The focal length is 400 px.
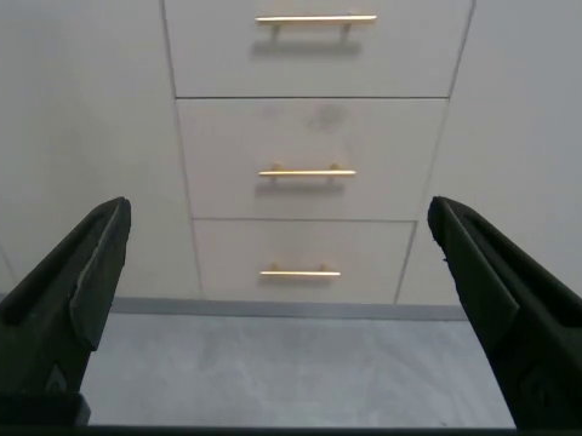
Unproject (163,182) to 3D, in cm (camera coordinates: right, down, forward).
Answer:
(-21.9, -6.1, 65.8)

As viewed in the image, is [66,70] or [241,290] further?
[241,290]

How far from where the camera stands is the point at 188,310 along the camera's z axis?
2.910ft

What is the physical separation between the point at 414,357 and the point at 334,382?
7.05 inches

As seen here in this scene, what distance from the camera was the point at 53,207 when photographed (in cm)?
68.6

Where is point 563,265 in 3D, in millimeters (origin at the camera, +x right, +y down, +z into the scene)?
(525, 93, 817)

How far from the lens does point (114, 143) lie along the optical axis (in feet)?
2.009

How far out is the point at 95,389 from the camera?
0.762m

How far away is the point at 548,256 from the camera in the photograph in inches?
31.49

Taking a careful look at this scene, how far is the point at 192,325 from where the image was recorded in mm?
878

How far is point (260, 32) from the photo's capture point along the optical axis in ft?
1.716

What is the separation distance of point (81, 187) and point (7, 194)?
0.478ft

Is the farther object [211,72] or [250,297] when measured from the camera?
[250,297]

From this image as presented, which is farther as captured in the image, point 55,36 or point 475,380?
point 475,380

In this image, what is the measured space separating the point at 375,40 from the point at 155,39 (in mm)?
296

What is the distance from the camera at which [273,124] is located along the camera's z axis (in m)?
0.603

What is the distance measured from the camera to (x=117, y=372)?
2.590 feet

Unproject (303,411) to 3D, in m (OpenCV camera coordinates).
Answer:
(0.022, 0.365, 0.751)

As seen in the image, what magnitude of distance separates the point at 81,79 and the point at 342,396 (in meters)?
0.720

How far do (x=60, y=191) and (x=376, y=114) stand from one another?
0.551 m

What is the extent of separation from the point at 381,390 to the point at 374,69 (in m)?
0.593
